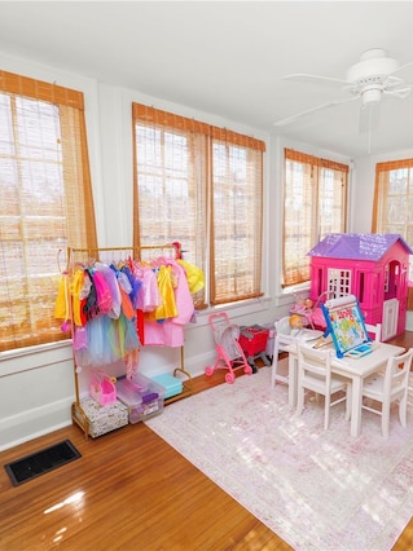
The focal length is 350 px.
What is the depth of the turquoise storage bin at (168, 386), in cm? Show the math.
Edge pixels: (161, 373), (176, 395)
True size ≈ 23.3 cm
Size in the image = √((176 - 161)² + (395 - 373)²) = 27 px
Depth = focal length × true size / size in the image = 350 × 23.3 / 27 = 302.0 cm
